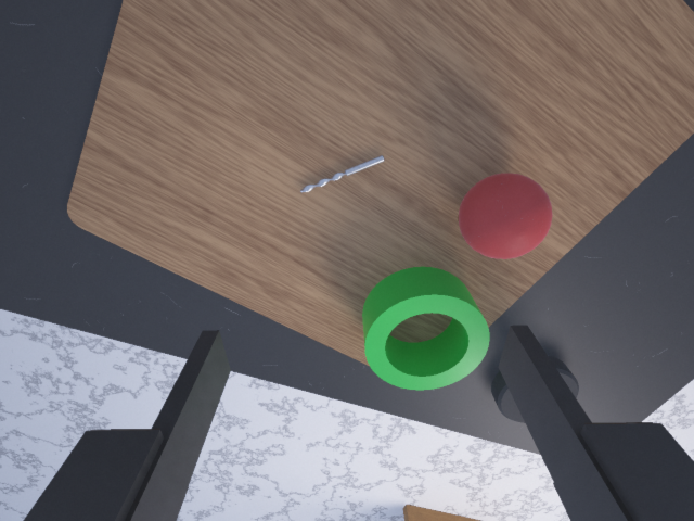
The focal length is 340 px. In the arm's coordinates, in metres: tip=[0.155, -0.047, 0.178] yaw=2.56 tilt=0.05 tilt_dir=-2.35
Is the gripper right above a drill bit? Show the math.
Drill bit: at (346, 173)
Spot straight below the gripper: (351, 171)
Offset right in the picture ≈ -0.005 m
Offset up in the picture ≈ -0.002 m
Picture right, in the arm's axes = (cos(yaw), sin(yaw)) = (cos(2.56), sin(2.56)) = (-0.836, 0.549)
Picture up, in the arm's axes = (-sin(yaw), cos(yaw)) = (-0.549, -0.836)
Move = offset right × picture right + offset up × picture up = -0.005 × (-0.836, 0.549) + (-0.002) × (-0.549, -0.836) = (0.005, -0.001) m
Target = tip + move = (0.155, -0.047) + (0.005, -0.001) = (0.160, -0.048) m
Length of the move = √(0.005² + (-0.001)²) = 0.005 m
Lined up (within 0.02 m)? 0.005 < 0.02, so yes
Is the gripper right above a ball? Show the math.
Ball: at (505, 216)
Spot straight below the gripper: (351, 171)
Offset right in the picture ≈ 0.106 m
Offset up in the picture ≈ -0.020 m
Picture right, in the arm's axes = (cos(yaw), sin(yaw)) = (cos(2.56), sin(2.56)) = (-0.836, 0.549)
Picture up, in the arm's axes = (-sin(yaw), cos(yaw)) = (-0.549, -0.836)
Move = offset right × picture right + offset up × picture up = 0.106 × (-0.836, 0.549) + (-0.020) × (-0.549, -0.836) = (-0.078, 0.075) m
Target = tip + move = (0.155, -0.047) + (-0.078, 0.075) = (0.077, 0.028) m
Length of the move = √((-0.078)² + 0.075²) = 0.108 m
Lined up (within 0.02 m)? 0.108 ≥ 0.02, so no
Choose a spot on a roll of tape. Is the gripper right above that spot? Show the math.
Roll of tape: at (431, 354)
Spot straight below the gripper: (351, 171)
Offset right in the picture ≈ 0.077 m
Offset up in the picture ≈ -0.186 m
Picture right, in the arm's axes = (cos(yaw), sin(yaw)) = (cos(2.56), sin(2.56)) = (-0.836, 0.549)
Picture up, in the arm's axes = (-sin(yaw), cos(yaw)) = (-0.549, -0.836)
Move = offset right × picture right + offset up × picture up = 0.077 × (-0.836, 0.549) + (-0.186) × (-0.549, -0.836) = (0.038, 0.198) m
Target = tip + move = (0.155, -0.047) + (0.038, 0.198) = (0.193, 0.151) m
Length of the move = √(0.038² + 0.198²) = 0.202 m
Lined up (within 0.02 m)? 0.202 ≥ 0.02, so no
